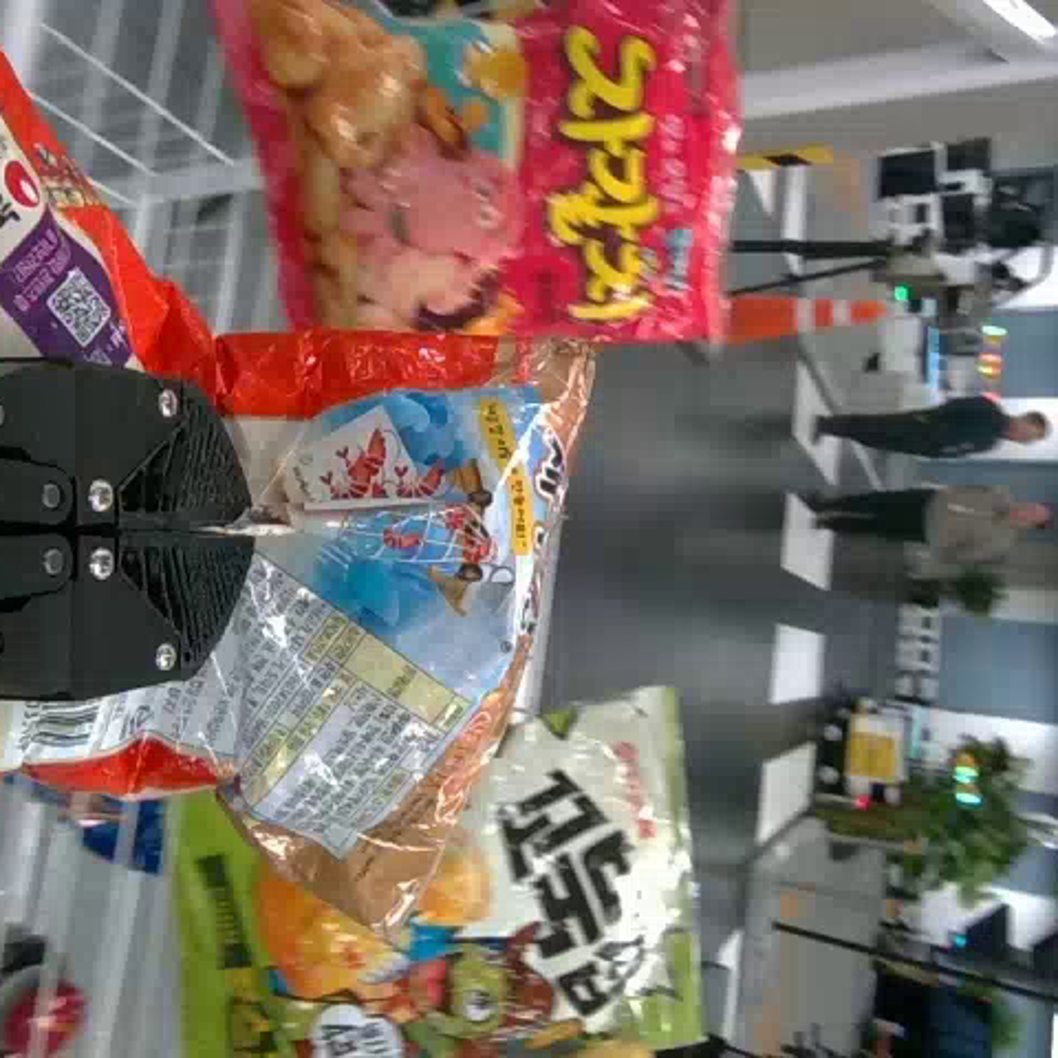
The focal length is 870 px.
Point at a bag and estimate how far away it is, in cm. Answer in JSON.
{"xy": [516, 170], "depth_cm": 38.7}
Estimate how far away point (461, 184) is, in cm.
38.2
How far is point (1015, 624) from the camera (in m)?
6.490
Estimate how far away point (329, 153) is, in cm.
36.5
